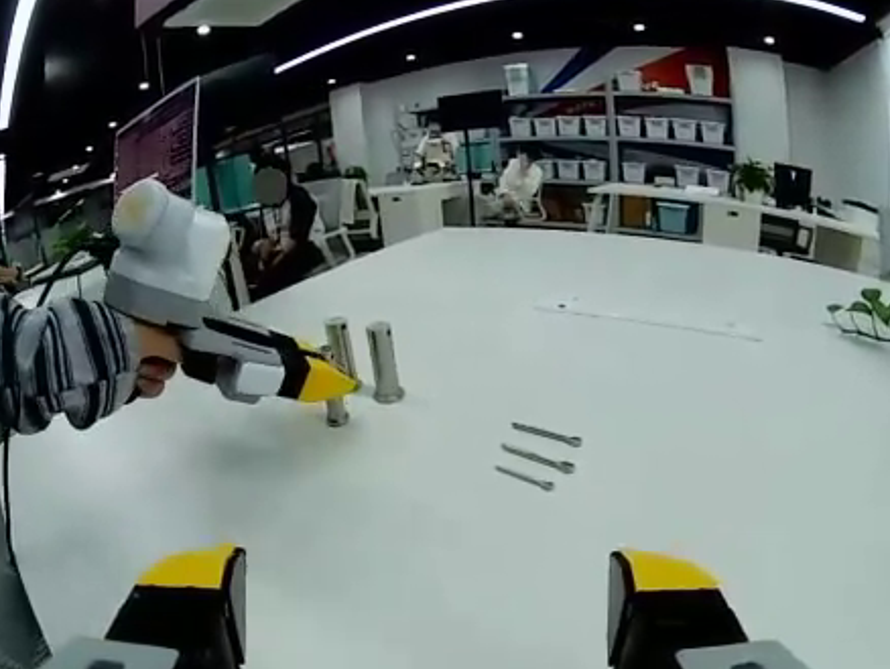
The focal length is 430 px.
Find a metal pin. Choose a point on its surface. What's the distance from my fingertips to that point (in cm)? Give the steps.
Where the fingertips would meet: pixel (416, 562), depth ≈ 12.5 cm
Metal pin: pixel (389, 391), depth ≈ 35.0 cm
Ahead = object depth - fingertip depth = 35.0 - 12.5 = 22.5 cm
Right of the fingertips ≈ -1.6 cm
Down from the fingertips ≈ -4.1 cm
Distance = sqrt(ahead^2 + right^2 + down^2) = sqrt(22.5^2 + (-1.6)^2 + (-4.1)^2) = 22.9 cm
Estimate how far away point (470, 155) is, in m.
3.52
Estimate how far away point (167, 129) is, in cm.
61.9
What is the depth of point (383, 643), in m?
0.16
